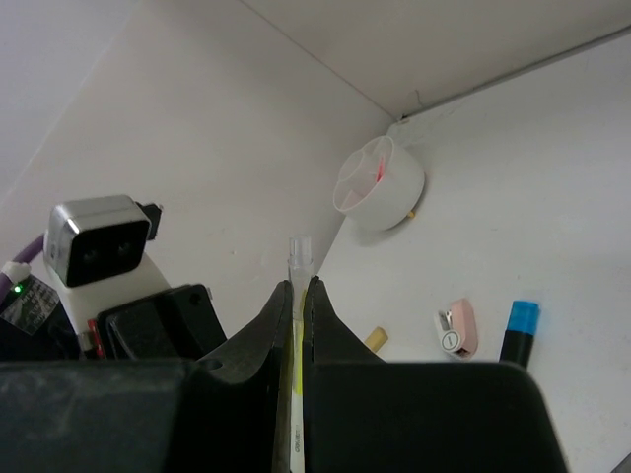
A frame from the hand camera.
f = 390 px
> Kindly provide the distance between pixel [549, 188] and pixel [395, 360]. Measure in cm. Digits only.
28.3
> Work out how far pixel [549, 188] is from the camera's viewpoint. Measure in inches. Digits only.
17.7
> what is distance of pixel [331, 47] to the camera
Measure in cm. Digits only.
79.8
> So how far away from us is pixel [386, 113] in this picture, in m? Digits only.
0.925
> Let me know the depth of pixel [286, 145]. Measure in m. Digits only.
0.828
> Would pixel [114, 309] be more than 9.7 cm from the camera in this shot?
Yes
